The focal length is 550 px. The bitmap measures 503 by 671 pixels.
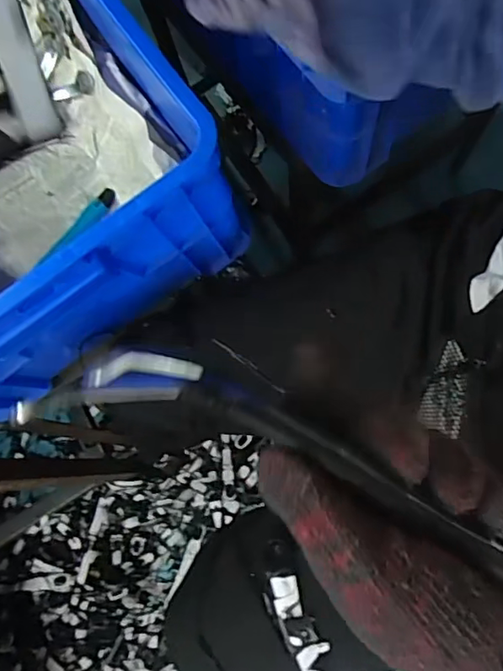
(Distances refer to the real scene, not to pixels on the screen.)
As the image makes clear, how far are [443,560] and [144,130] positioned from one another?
1.420ft

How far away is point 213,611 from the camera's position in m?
0.515

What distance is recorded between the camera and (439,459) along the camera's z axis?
0.246 m

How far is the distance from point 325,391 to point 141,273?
0.191m

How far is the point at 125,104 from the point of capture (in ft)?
1.660

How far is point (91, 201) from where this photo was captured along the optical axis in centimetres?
55.3

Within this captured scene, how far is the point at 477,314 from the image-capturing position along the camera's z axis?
0.399 metres

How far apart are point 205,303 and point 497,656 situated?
15.73 inches

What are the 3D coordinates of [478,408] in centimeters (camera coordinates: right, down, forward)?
(14.4, 4.5, 34.9)

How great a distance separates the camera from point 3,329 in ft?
1.295

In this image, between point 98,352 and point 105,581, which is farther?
point 105,581

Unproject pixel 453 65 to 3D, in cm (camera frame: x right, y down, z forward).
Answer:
(12.1, -16.3, 31.3)

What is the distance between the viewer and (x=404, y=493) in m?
0.229

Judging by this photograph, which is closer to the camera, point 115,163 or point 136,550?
point 115,163

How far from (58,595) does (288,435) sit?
3.100 feet

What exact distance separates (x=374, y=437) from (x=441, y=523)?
4.2 centimetres

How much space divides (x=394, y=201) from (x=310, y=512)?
0.902 meters

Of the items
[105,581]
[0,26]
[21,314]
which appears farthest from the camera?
[105,581]

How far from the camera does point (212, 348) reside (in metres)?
0.493

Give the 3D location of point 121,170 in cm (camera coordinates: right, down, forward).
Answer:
(-13.0, -16.7, 54.1)

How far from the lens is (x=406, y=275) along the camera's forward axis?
0.483 meters

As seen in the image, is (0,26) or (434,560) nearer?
(434,560)

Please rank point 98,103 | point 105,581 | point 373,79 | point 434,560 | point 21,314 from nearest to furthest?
1. point 434,560
2. point 373,79
3. point 21,314
4. point 98,103
5. point 105,581
